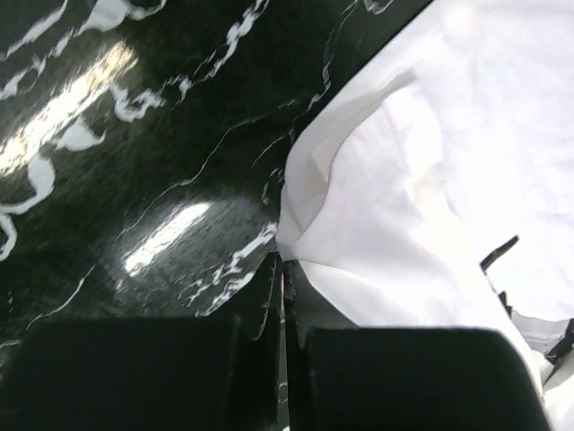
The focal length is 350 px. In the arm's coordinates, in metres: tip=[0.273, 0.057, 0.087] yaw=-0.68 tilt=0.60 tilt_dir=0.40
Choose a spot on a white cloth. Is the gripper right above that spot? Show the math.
White cloth: at (465, 101)
Where the gripper would land: (247, 208)
Offset right in the image ≈ 0.148 m
Offset up in the image ≈ 0.066 m
Image right, in the arm's axes = (cos(yaw), sin(yaw)) = (cos(-0.68), sin(-0.68)) = (0.778, -0.629)
Image up, in the arm's axes = (-sin(yaw), cos(yaw)) = (0.629, 0.778)
Move = offset right × image right + offset up × image up = 0.148 × (0.778, -0.629) + 0.066 × (0.629, 0.778) = (0.157, -0.042) m
Target = tip + move = (0.273, 0.057) + (0.157, -0.042) = (0.430, 0.015) m
Distance to move = √(0.157² + (-0.042)²) = 0.163 m
Lined up (within 0.02 m)? 0.163 ≥ 0.02, so no
